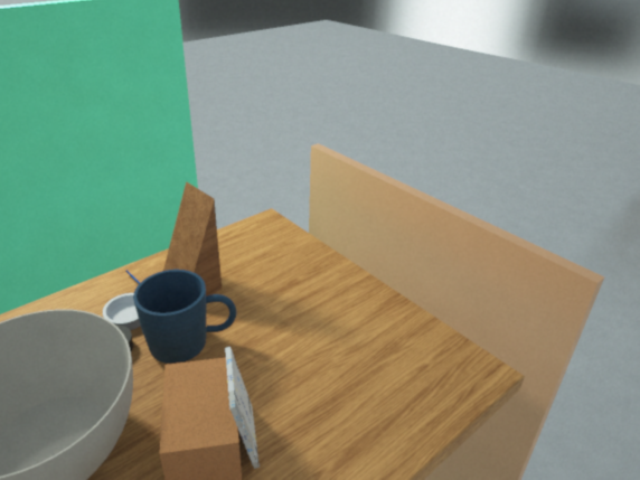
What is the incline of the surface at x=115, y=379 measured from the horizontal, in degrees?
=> 64 deg
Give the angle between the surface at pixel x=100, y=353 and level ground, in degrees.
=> 72 deg
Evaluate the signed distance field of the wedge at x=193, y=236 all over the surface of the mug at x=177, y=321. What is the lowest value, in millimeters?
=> 26 mm
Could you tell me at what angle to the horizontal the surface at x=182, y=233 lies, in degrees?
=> 66 deg
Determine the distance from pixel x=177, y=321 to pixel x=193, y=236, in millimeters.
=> 157 mm
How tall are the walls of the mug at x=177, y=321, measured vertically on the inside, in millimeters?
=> 86 mm
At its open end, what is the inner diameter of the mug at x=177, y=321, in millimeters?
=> 84 mm
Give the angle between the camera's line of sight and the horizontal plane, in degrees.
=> 34 deg
